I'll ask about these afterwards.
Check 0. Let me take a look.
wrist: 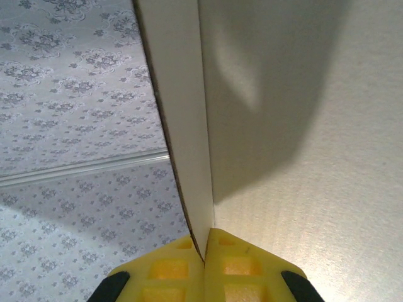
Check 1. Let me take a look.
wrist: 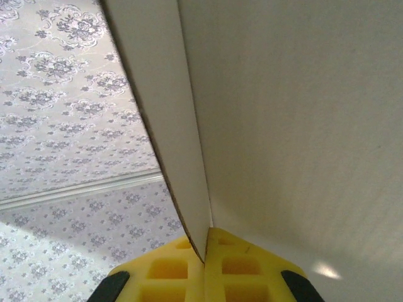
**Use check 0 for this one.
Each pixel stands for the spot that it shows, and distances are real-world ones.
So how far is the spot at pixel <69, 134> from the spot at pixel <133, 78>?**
11.2 in

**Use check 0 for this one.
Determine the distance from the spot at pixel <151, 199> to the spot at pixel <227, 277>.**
31.8 in

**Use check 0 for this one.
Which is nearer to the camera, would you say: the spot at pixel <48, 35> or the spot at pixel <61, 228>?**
The spot at pixel <48, 35>

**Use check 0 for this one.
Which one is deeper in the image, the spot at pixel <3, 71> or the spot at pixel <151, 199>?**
The spot at pixel <151, 199>

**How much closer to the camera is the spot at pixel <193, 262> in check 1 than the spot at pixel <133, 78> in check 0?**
15.6 in

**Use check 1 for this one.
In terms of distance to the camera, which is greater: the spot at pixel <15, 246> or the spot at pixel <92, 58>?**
The spot at pixel <15, 246>

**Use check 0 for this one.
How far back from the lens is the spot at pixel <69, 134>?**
24.8 in

